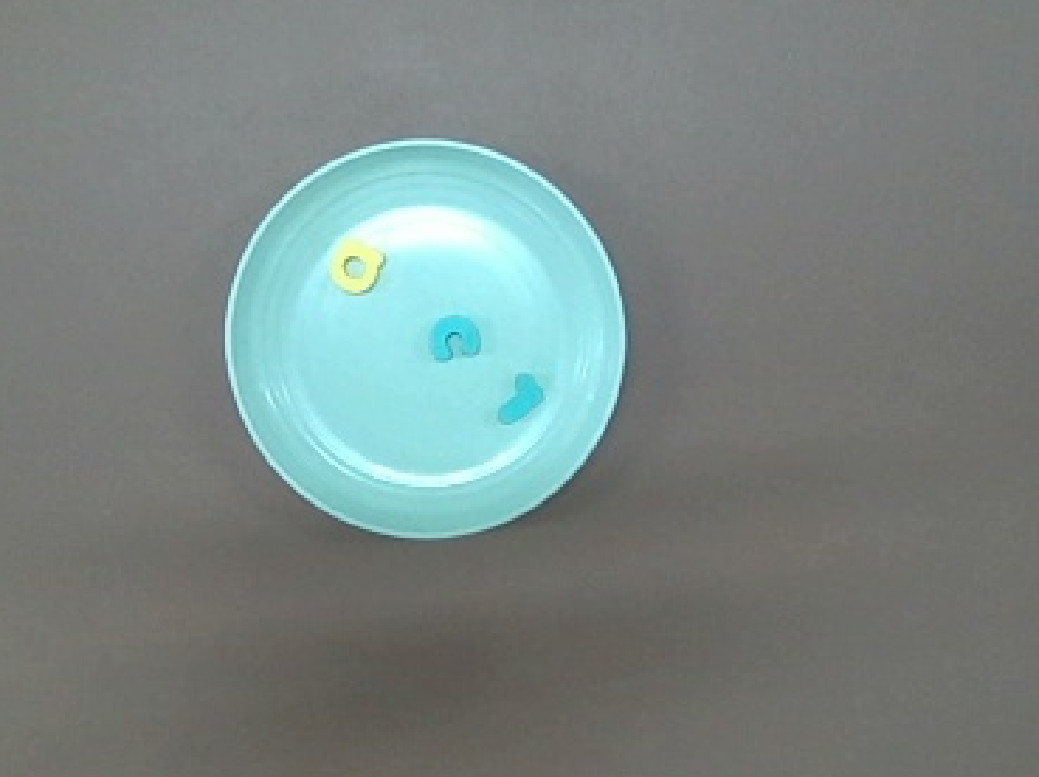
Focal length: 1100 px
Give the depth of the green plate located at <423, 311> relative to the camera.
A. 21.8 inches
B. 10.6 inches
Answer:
A
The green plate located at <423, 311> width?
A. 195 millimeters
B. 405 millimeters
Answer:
A
